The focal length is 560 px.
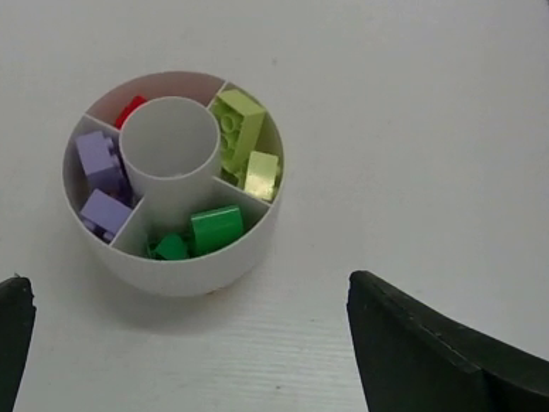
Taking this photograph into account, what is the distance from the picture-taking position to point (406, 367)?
0.107m

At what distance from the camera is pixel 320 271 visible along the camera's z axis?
1.428ft

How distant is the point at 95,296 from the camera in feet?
1.345

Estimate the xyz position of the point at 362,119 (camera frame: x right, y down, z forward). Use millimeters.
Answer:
(76, -76, 504)

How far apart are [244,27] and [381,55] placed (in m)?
0.133

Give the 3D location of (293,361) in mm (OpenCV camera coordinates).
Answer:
(13, 111, 402)

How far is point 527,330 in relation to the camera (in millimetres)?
428

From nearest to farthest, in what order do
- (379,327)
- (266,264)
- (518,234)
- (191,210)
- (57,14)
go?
(379,327)
(191,210)
(266,264)
(518,234)
(57,14)

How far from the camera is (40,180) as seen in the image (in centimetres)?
45.1

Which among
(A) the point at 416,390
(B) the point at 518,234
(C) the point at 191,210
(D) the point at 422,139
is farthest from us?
(D) the point at 422,139

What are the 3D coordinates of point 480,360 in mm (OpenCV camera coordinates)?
(31, 24, 89)

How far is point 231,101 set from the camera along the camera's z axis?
1.244 feet

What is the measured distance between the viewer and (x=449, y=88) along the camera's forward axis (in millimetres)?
528

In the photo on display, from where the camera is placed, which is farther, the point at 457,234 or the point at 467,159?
the point at 467,159

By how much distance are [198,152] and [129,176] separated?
48mm

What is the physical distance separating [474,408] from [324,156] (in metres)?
0.409

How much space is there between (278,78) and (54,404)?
1.093ft

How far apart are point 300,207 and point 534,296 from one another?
186 millimetres

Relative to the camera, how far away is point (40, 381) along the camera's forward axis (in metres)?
0.378

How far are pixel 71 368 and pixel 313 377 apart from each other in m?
0.172

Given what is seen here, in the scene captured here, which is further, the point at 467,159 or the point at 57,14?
the point at 57,14

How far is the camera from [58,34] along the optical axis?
52.7 cm

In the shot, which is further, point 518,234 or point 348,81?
point 348,81
